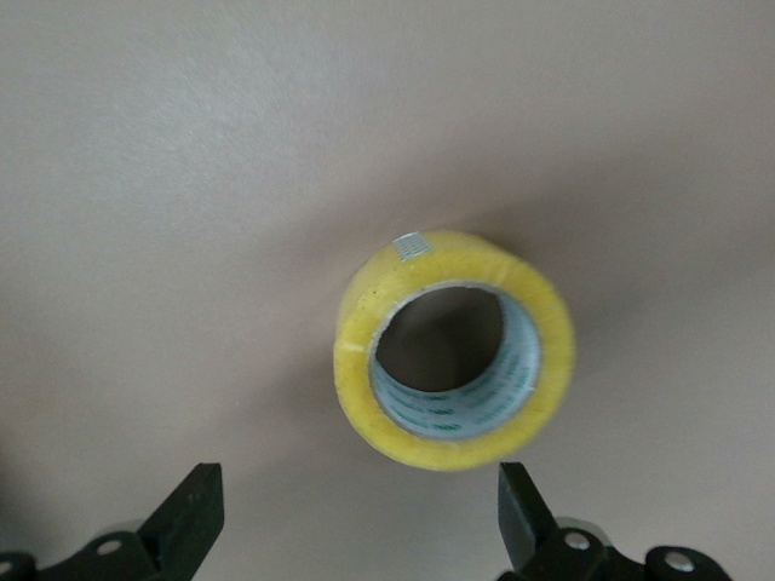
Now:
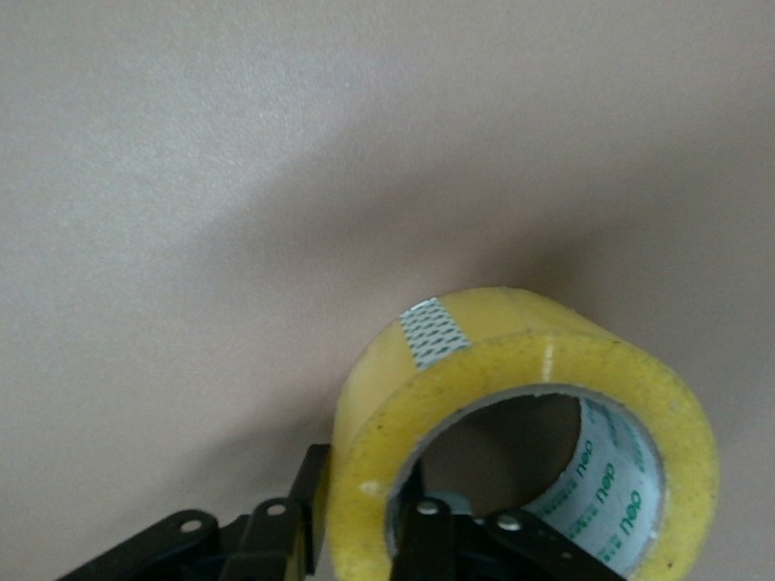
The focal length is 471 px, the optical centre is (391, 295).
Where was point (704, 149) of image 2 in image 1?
[589, 159]
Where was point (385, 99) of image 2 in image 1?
[389, 99]
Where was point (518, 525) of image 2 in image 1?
on the gripper
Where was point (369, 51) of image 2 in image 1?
[383, 67]
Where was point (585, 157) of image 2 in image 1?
[512, 154]
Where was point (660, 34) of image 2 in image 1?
[567, 82]
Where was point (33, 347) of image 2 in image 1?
[141, 227]
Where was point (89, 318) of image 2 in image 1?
[180, 213]
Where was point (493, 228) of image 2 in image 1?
[447, 191]
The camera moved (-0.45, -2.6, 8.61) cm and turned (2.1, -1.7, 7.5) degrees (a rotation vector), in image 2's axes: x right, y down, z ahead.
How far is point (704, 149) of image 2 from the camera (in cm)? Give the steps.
Same point in image 1: (589, 159)
Lens distortion: small
Without the rotation = (589, 159) rotated by (-2.1, 1.7, -7.5) degrees = (585, 150)
Disparity in x = 585 - 704 = -119 px
Pixels from centre = 585 - 391 = 194 px
Depth = (focal length * move right - pixels from centre * move ahead) / disparity = (471 * (-0.45) - 194 * 8.61) / (-119) = (-211.95 - 1670.34) / (-119) = -1882.29 / (-119) = 15.8 cm
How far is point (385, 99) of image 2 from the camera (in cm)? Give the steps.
Same point in image 1: (389, 99)
Lens distortion: small
Without the rotation = (389, 99) rotated by (-2.1, 1.7, -7.5) degrees = (379, 120)
Disparity in y = 120 - 99 = 21 px
Pixels from centre = 120 - 295 = -175 px
Depth = (focal length * move down - pixels from centre * move ahead) / disparity = (471 * (-2.6) - (-175) * 8.61) / 21 = (-1224.6 - (-1506.75)) / 21 = 282.15 / 21 = 13.4 cm
